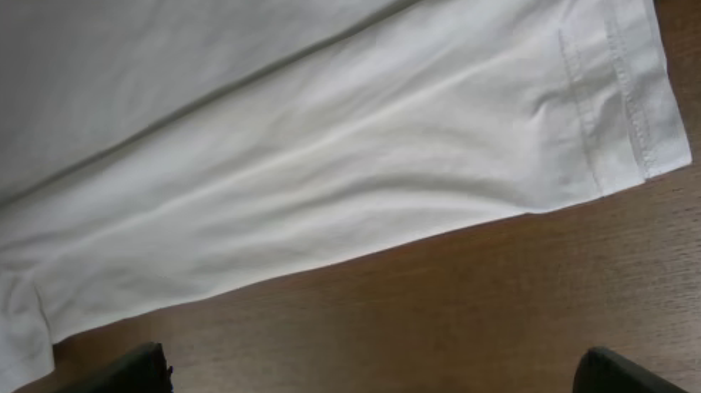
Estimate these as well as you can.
fingertips to the white cloth at 482,113 under 0.1 metres? (yes/no) Answer: no
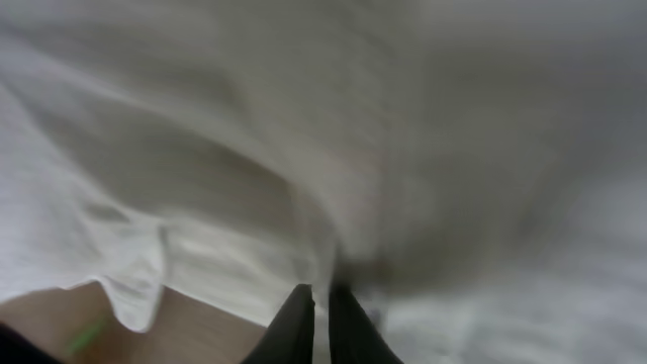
fingertips to the white cloth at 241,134 under 0.02 metres? (yes/no) Answer: no
